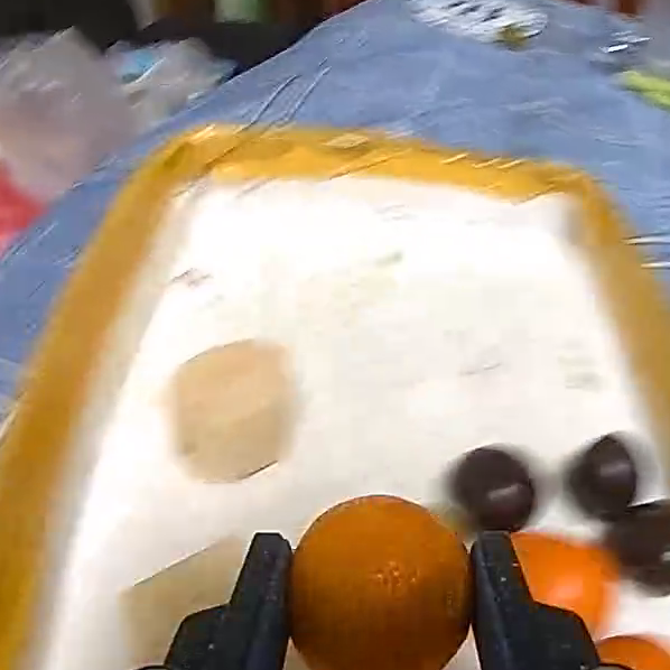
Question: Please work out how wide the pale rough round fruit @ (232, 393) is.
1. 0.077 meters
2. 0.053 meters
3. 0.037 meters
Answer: 3.

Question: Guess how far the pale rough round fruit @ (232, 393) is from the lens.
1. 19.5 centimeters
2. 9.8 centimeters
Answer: 1.

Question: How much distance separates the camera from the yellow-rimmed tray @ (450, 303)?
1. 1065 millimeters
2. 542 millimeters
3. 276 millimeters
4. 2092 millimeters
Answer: 3.

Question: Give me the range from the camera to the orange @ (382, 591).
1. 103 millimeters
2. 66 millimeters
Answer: 1.

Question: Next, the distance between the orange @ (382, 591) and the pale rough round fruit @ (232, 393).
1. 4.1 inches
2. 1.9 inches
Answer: 1.

